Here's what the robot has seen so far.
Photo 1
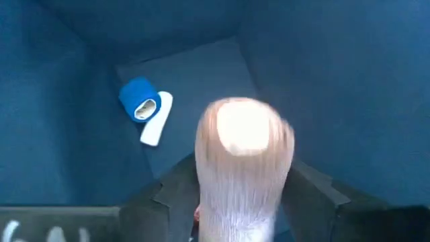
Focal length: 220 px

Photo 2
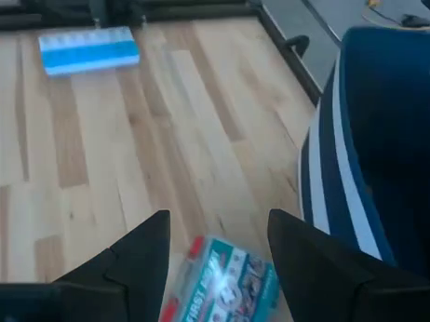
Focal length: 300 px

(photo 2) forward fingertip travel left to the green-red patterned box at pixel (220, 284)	22 cm
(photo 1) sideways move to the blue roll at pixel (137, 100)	11 cm to the left
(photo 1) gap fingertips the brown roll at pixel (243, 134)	3 cm
